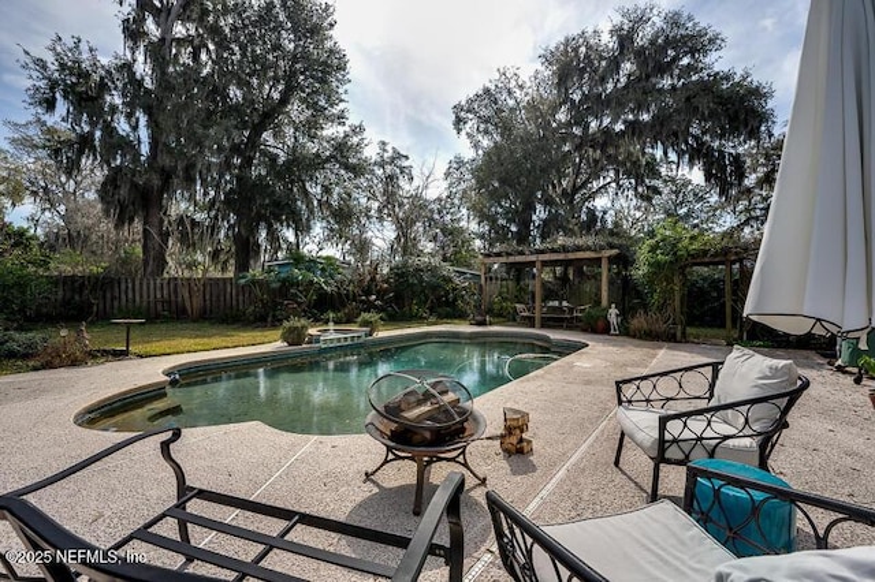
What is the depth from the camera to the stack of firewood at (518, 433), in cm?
297.3
